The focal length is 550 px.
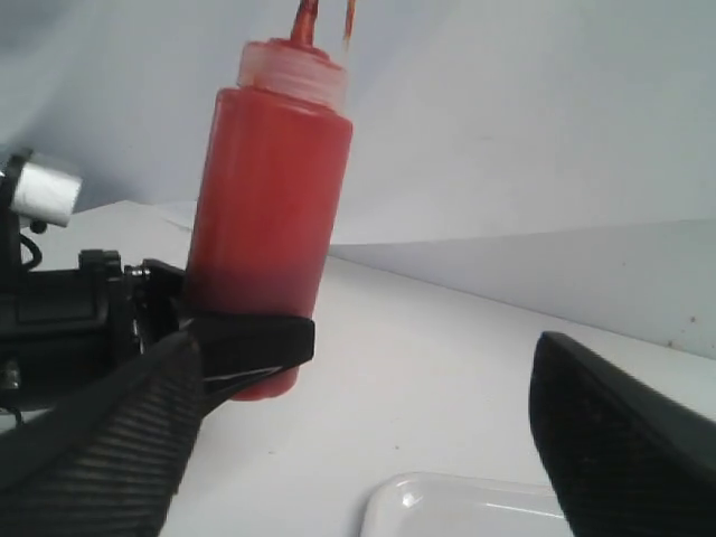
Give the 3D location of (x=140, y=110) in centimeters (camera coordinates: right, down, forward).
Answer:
(-29.5, -18.6, 75.8)

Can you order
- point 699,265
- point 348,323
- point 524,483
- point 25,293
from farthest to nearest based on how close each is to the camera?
point 348,323
point 699,265
point 524,483
point 25,293

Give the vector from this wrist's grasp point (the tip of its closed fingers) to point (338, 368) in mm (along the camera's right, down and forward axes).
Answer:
(-17, 66, 331)

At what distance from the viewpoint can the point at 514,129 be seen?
44.3 cm

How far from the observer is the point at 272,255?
0.218m

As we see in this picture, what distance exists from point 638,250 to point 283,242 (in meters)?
0.351

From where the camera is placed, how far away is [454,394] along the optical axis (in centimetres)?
41.8

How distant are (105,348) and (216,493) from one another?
0.146m

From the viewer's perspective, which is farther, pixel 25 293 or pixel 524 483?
pixel 524 483

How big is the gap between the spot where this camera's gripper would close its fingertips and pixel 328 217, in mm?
119

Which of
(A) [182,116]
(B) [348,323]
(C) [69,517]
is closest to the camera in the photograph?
(C) [69,517]

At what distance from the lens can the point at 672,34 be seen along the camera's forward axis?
1.187ft

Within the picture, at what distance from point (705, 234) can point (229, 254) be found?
380 mm

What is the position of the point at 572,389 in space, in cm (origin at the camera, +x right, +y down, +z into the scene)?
(3.9, 2.6, 10.1)

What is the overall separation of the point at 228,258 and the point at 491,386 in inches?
10.97

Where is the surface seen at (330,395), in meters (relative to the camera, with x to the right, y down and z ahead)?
(-0.020, 0.113, 0.419)

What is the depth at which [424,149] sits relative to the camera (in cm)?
49.8

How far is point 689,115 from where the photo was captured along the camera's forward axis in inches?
14.54

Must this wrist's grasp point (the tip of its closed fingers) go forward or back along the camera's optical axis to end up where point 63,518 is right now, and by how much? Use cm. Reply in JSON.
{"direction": "back", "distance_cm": 5.1}

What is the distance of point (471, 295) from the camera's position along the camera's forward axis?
22.24 inches

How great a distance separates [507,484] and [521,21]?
12.83 inches

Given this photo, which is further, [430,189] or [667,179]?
[430,189]

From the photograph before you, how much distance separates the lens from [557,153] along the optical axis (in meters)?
0.426

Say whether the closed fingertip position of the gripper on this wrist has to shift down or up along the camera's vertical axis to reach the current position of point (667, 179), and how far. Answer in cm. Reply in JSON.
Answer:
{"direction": "up", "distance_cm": 8.0}

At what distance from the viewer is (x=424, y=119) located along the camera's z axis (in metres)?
0.491

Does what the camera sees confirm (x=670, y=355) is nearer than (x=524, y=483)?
No

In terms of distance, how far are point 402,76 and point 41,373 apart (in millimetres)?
377
